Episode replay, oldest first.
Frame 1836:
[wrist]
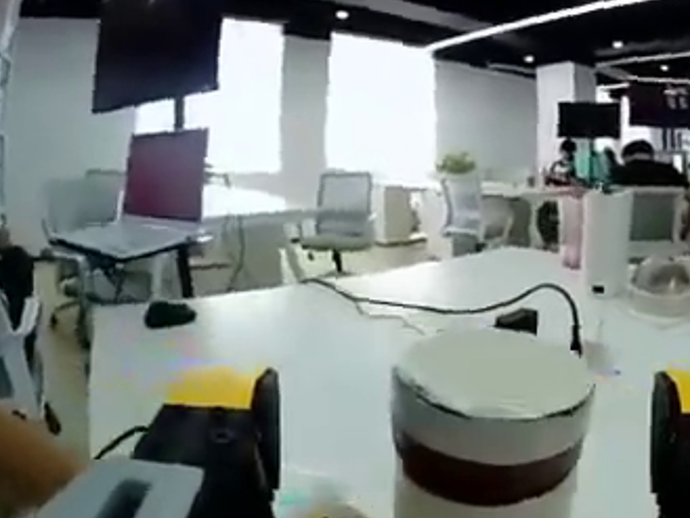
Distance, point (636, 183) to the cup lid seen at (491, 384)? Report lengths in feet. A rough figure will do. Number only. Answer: 8
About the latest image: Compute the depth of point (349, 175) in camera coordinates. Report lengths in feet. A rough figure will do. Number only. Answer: 11
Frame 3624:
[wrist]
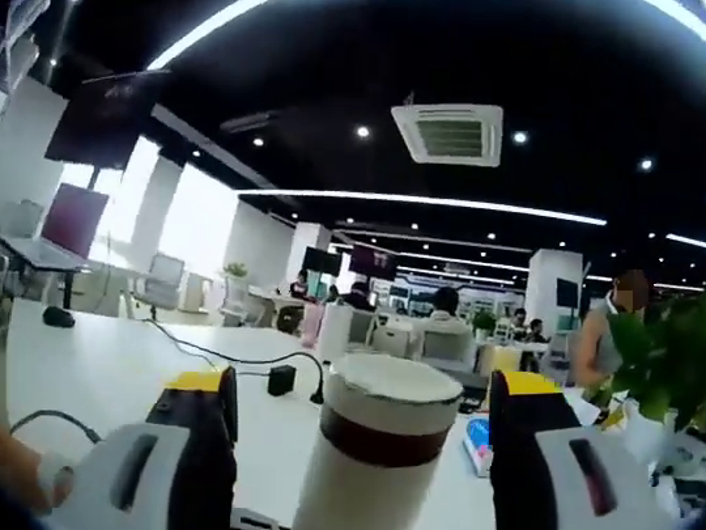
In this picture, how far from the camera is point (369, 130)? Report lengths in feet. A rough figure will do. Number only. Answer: 10
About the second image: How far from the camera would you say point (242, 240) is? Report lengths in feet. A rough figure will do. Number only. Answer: 18
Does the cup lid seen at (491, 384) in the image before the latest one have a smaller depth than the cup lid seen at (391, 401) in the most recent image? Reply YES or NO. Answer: NO
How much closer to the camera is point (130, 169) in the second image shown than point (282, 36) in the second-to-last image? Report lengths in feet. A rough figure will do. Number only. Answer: 5
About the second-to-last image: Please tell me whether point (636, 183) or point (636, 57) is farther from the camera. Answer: point (636, 57)
